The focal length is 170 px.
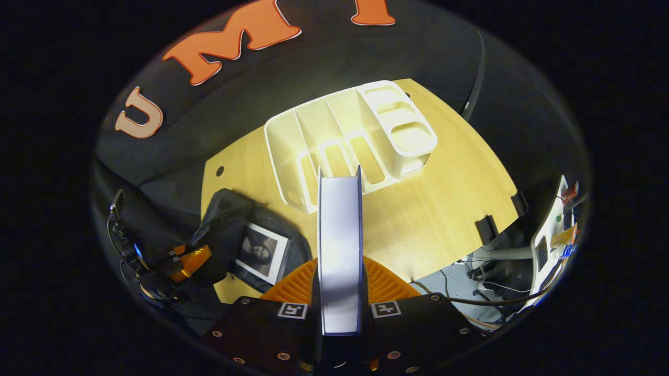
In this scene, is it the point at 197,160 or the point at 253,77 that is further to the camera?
the point at 197,160

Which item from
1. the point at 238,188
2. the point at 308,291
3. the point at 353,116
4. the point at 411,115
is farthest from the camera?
the point at 238,188

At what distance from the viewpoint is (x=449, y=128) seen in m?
0.402

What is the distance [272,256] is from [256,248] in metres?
0.056

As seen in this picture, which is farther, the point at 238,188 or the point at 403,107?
the point at 238,188

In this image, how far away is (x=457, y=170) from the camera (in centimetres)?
36.1

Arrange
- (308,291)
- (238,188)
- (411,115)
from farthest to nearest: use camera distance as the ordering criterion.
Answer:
(238,188), (411,115), (308,291)

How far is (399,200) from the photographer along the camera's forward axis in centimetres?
38.1

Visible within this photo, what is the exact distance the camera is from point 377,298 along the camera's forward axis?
78 millimetres

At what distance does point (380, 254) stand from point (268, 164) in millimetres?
464

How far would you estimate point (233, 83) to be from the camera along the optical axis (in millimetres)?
328

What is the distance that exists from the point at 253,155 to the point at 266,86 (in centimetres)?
29.4

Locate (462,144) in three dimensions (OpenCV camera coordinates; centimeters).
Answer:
(37.6, -16.1, 37.4)

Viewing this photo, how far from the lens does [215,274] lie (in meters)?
0.295

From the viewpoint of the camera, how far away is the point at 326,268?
0.375 feet

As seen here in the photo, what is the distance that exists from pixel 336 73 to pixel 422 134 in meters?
0.389

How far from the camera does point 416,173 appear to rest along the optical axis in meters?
0.382

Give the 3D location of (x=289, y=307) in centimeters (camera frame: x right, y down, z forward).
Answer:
(-2.3, 6.5, 6.3)

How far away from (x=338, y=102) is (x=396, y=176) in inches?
9.58

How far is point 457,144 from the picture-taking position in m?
0.380

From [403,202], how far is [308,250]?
0.269 meters

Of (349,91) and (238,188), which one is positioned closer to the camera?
(349,91)

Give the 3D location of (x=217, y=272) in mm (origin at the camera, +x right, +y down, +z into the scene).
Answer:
(-305, 233, 308)
